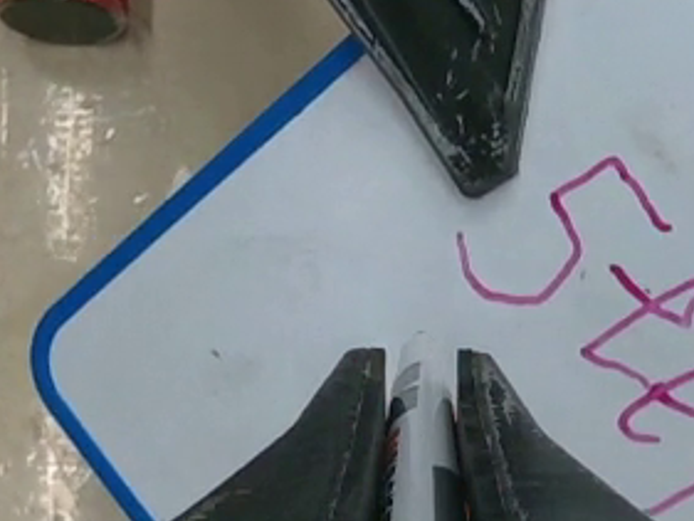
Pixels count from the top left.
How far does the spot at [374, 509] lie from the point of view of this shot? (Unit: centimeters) I'd estimate 11.2cm.
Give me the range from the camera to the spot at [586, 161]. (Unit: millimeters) 213mm or so.
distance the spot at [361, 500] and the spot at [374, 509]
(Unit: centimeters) Looks like 1.6cm.
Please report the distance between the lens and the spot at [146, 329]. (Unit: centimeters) It's about 25.9cm away.
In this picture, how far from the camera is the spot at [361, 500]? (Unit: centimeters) Approximately 9.7cm.
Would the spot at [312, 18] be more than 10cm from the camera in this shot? Yep
